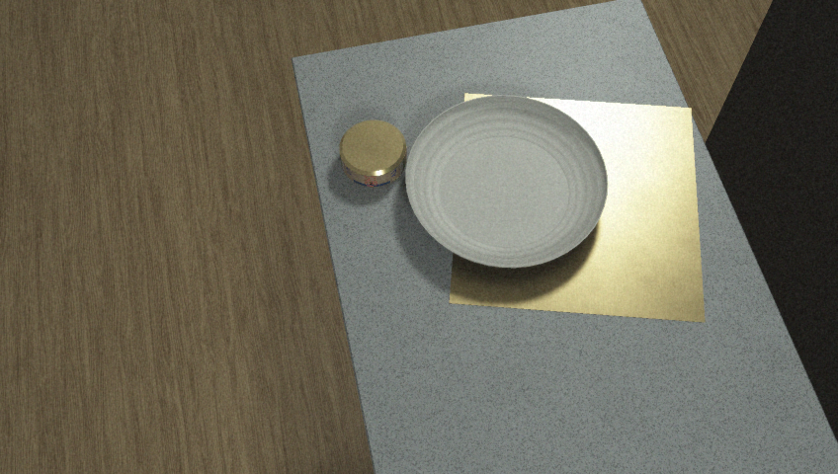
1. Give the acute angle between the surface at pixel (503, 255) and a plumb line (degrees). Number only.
62
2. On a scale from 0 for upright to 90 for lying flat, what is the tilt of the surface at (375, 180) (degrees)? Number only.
1
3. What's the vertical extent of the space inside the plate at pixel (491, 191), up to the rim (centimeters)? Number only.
3.2
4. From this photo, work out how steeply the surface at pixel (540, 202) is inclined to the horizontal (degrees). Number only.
0
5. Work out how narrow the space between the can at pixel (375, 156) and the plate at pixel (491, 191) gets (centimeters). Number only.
0.7
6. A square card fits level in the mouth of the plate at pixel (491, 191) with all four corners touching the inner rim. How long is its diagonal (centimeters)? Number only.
24.7
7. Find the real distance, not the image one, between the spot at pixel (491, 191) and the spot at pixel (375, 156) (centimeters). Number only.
15.4
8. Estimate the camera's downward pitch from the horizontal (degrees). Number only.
62
